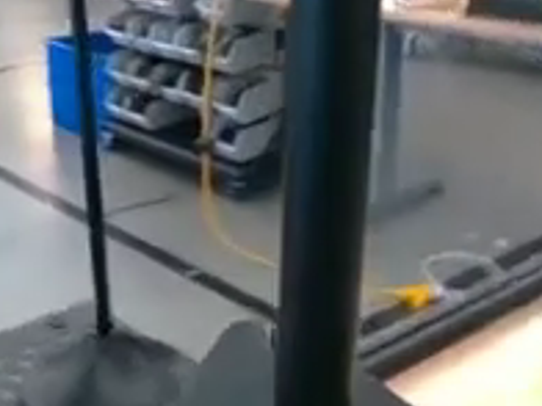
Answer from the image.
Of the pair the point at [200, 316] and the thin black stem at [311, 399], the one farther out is the point at [200, 316].
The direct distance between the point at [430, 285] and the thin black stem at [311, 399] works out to 9 ft.
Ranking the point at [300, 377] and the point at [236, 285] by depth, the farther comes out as the point at [236, 285].
